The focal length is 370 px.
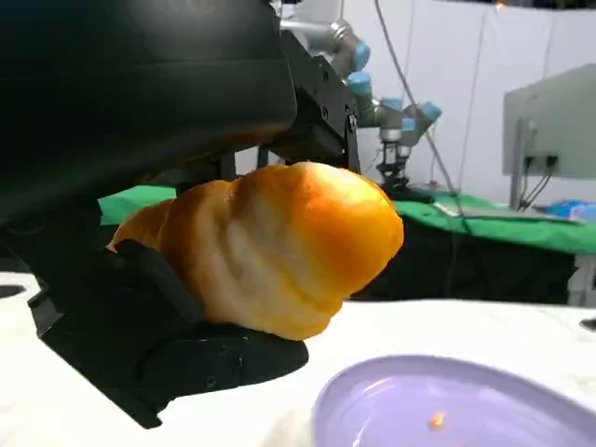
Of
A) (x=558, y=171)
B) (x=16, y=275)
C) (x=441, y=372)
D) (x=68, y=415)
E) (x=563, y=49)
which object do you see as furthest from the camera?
(x=563, y=49)

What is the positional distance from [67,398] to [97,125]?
297 millimetres

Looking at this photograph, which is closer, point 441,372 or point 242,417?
point 242,417

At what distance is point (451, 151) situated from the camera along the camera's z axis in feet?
7.06

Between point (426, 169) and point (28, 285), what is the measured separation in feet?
6.58

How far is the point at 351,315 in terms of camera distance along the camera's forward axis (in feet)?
1.56

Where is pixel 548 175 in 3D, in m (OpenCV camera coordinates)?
(0.877, -0.178, 1.299)

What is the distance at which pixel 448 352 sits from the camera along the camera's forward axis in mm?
387

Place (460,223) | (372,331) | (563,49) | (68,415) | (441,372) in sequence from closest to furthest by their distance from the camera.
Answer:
(68,415), (441,372), (372,331), (460,223), (563,49)

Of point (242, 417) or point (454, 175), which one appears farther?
point (454, 175)

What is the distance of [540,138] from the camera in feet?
4.34

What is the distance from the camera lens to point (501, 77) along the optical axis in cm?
209.1

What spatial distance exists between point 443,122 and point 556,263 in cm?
150.9

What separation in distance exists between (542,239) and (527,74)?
1752mm

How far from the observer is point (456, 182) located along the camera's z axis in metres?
2.18

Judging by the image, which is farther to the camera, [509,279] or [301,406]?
[509,279]

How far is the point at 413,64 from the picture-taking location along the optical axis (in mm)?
2071

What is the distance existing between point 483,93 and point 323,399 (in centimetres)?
229.9

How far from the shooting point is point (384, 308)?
0.51m

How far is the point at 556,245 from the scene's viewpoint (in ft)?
2.60

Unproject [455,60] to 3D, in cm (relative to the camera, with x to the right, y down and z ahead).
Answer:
(87.1, -93.9, 207.4)

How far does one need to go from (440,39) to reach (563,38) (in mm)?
698

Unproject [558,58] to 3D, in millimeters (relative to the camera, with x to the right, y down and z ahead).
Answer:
(1457, -956, 2068)
